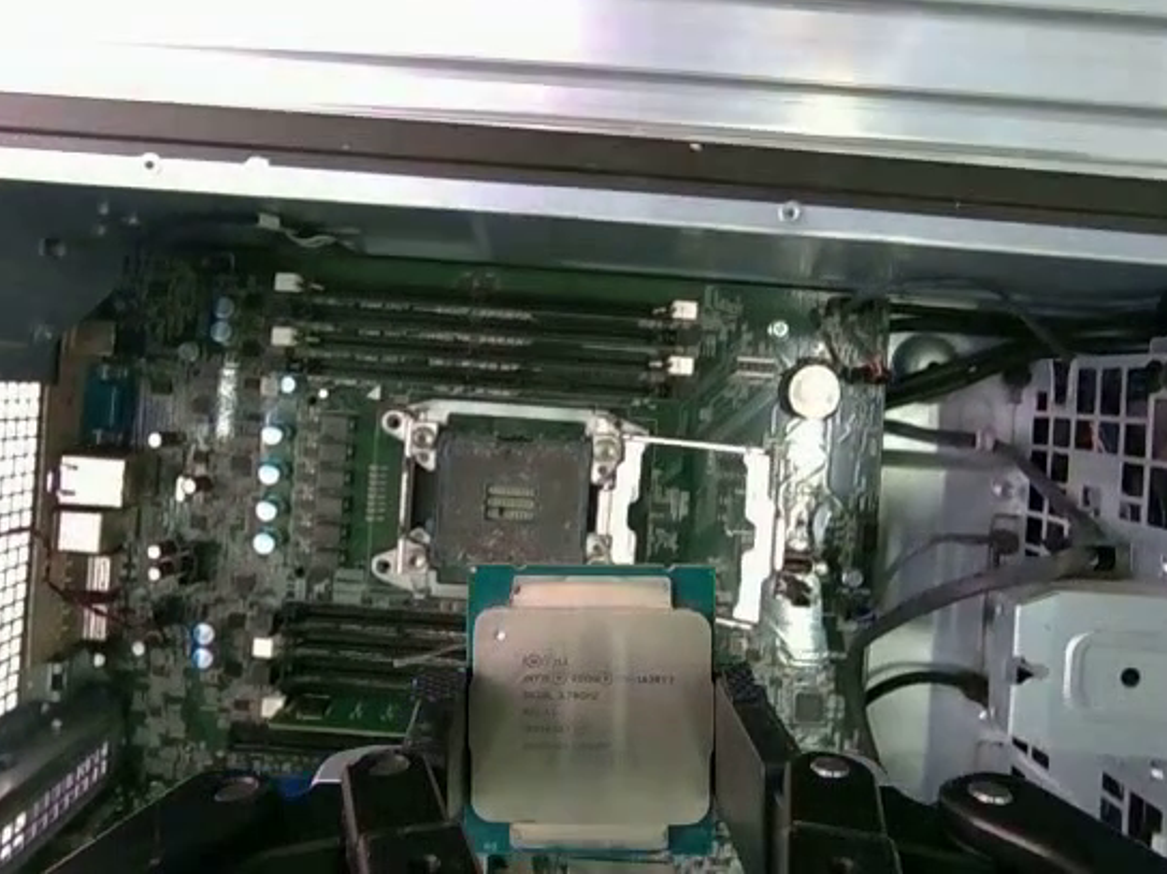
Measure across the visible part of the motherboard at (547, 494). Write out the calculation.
Actual size ≈ 29.0 cm
Endpoints: (129, 525), (877, 470)
Size in pixels = √((877 − 129)² + (525 − 470)²) = 750 px
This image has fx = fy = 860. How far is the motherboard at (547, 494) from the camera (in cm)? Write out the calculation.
Distance from the camera = focal length × actual size / size in pixels = 860 × 29.0 / 750 = 33.3 cm
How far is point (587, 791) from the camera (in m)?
0.150
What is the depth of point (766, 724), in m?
0.131
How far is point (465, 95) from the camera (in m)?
0.353
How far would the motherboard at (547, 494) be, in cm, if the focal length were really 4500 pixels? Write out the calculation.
Distance from the camera = focal length × actual size / size in pixels = 4500 × 29.0 / 750 = 174.0 cm
